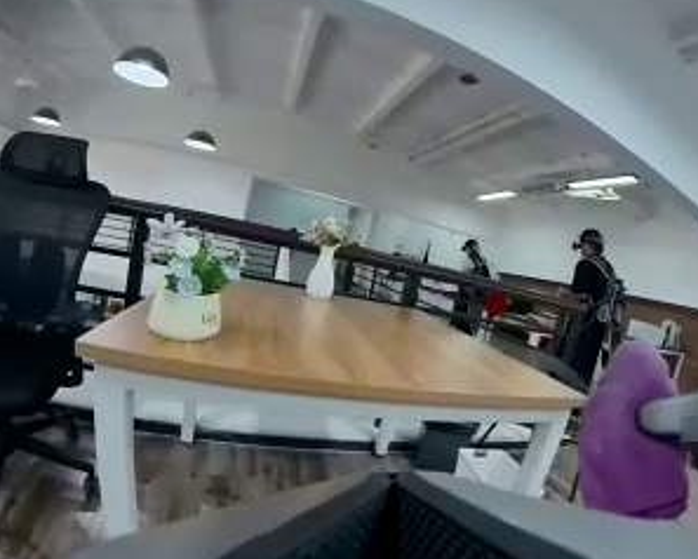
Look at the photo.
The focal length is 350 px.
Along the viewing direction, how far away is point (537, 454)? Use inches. 29.8 inches
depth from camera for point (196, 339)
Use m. 0.574 meters
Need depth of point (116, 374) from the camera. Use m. 0.475 meters
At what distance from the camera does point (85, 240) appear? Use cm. 112.1 centimeters
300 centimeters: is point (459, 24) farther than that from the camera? no
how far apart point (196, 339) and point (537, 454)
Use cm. 82.0 centimeters
